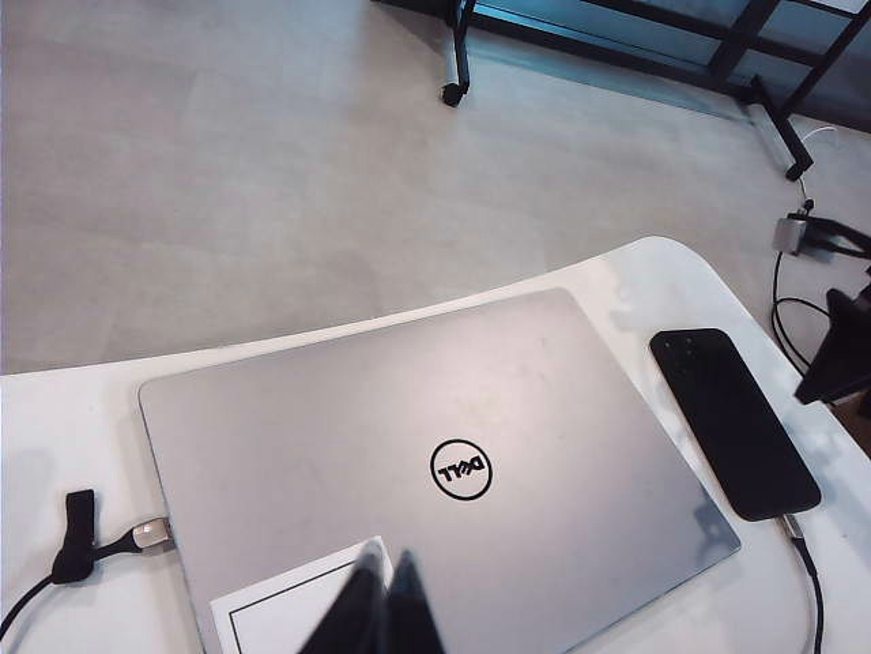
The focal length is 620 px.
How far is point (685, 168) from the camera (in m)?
2.034
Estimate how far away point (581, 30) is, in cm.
227.3
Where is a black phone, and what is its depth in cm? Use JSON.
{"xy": [734, 423], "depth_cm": 48.4}
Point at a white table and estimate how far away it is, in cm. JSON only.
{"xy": [82, 409], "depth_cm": 35.9}
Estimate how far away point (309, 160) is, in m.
1.548
